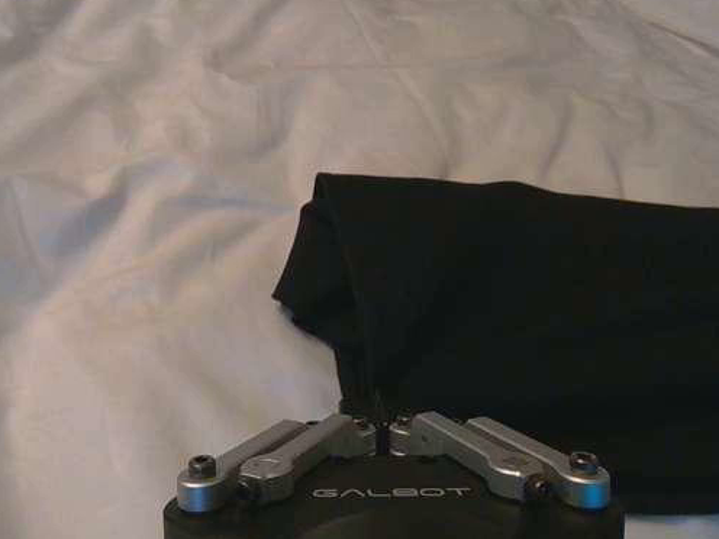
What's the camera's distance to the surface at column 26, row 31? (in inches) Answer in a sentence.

The distance between the lens and the surface at column 26, row 31 is 18.7 inches.

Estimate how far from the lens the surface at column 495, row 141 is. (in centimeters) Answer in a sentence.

The surface at column 495, row 141 lies at roughly 48.5 centimeters from the camera.

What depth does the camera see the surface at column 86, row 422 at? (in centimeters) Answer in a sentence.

Seen from the camera, the surface at column 86, row 422 lies at a depth of 22.3 centimeters.

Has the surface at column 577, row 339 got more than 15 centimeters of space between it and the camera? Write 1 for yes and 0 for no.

1

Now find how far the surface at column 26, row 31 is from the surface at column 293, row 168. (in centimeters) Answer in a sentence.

The direct distance between the surface at column 293, row 168 and the surface at column 26, row 31 works out to 28.5 centimeters.

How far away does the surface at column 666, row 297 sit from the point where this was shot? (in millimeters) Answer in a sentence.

The surface at column 666, row 297 appears at a camera distance of 323 millimeters.

